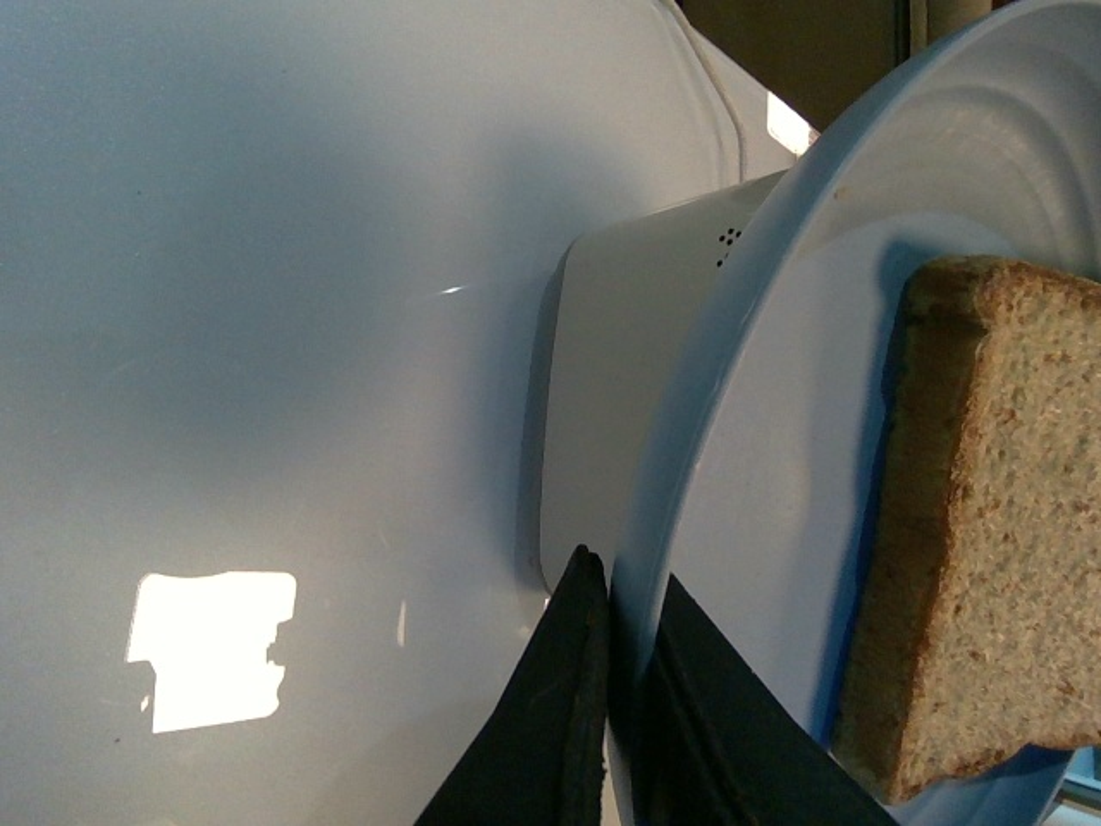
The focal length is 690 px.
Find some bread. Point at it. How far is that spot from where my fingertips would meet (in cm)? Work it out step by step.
Where the fingertips would meet: pixel (609, 567), depth ≈ 10.2 cm
Bread: pixel (972, 666), depth ≈ 15.0 cm
Ahead = object depth - fingertip depth = 15.0 - 10.2 = 4.8 cm
Right of the fingertips ≈ 8.4 cm
Down from the fingertips ≈ 3.2 cm
Total distance = sqrt(ahead^2 + right^2 + down^2) = sqrt(4.8^2 + 8.4^2 + 3.2^2) = 10.2 cm
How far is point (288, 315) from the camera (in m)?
0.342
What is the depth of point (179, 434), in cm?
30.8
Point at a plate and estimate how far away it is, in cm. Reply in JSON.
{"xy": [969, 154], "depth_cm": 13.5}
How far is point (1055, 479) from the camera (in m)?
0.146
